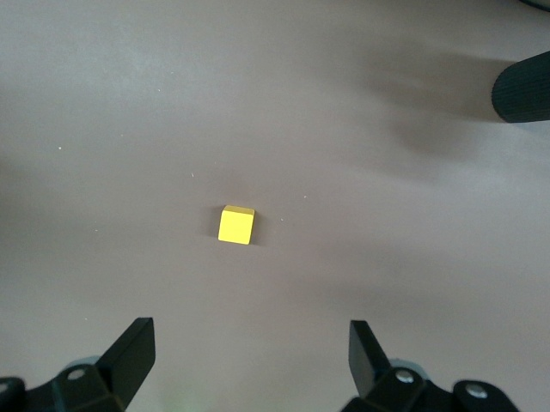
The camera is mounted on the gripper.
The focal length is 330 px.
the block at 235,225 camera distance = 527 mm
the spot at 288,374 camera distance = 634 mm
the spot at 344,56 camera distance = 529 mm
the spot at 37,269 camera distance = 587 mm
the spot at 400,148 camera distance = 557 mm
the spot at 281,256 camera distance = 589 mm
